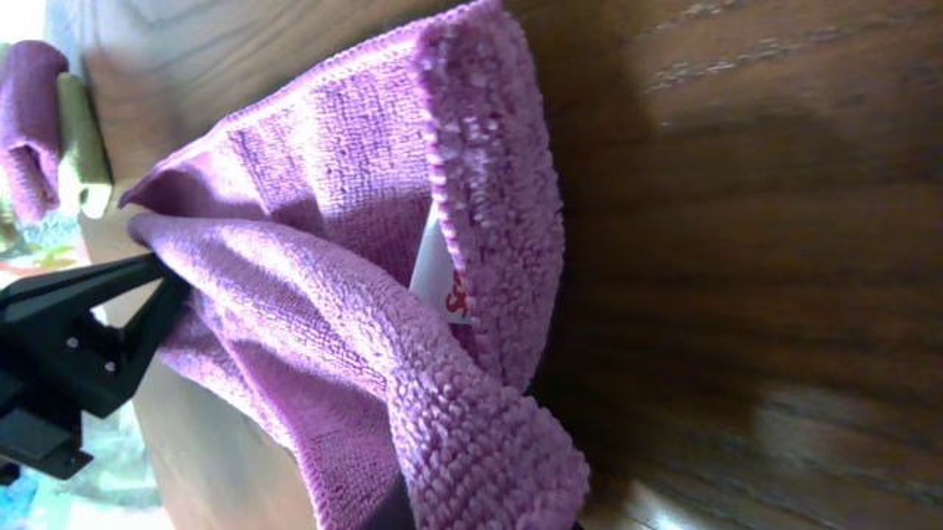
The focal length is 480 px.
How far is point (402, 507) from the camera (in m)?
0.061
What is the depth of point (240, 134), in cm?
15.3
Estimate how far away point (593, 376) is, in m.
0.088
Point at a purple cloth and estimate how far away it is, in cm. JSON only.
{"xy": [31, 68], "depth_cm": 39.2}
